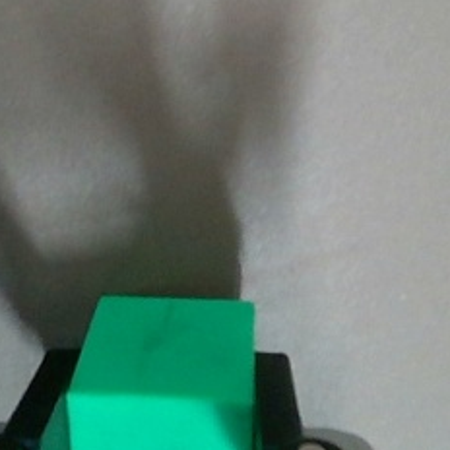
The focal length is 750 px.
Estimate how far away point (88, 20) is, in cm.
14.4
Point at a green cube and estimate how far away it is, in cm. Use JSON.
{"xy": [160, 396], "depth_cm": 13.2}
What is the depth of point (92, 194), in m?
0.16
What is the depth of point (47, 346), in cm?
17.3
